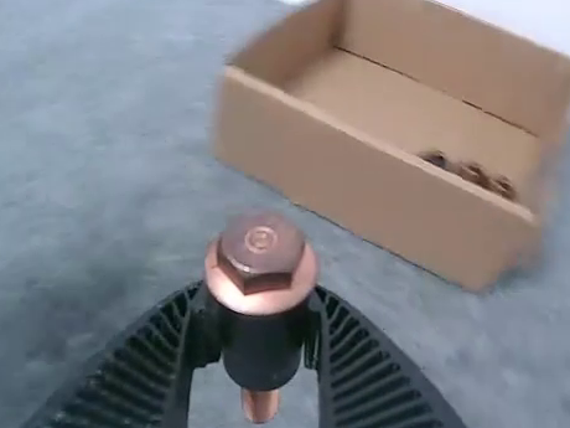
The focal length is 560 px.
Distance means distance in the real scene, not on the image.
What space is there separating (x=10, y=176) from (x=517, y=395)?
29.6 cm

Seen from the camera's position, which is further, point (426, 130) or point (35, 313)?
point (426, 130)

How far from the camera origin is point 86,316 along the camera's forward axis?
0.273 metres

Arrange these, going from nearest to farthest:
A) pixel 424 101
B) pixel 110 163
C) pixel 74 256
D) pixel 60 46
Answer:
pixel 74 256 < pixel 110 163 < pixel 60 46 < pixel 424 101

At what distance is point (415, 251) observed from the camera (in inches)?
12.60

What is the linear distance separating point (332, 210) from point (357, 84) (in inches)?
5.78

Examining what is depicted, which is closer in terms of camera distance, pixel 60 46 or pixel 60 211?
pixel 60 211

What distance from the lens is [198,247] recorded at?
0.310 m

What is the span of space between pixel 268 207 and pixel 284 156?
33 mm

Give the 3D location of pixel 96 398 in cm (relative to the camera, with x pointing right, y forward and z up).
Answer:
(-3.0, 9.0, -2.9)

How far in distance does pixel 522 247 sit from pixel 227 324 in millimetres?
211

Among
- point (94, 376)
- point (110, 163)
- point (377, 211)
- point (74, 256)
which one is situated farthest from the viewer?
point (110, 163)

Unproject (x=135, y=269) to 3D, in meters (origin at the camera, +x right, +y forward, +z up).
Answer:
(-0.078, 0.294, -0.029)

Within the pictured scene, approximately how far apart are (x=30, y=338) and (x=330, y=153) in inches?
6.83

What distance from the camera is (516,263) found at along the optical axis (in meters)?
0.341

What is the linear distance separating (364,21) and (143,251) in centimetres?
26.6

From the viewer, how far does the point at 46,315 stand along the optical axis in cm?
27.0

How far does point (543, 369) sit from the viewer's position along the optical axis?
11.61 inches

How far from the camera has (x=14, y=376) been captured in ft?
0.820

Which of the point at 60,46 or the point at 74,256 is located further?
the point at 60,46

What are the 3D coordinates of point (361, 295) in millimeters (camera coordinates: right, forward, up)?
(42, 307, -45)

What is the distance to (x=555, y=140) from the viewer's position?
35.5 centimetres

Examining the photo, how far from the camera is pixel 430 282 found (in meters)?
0.322
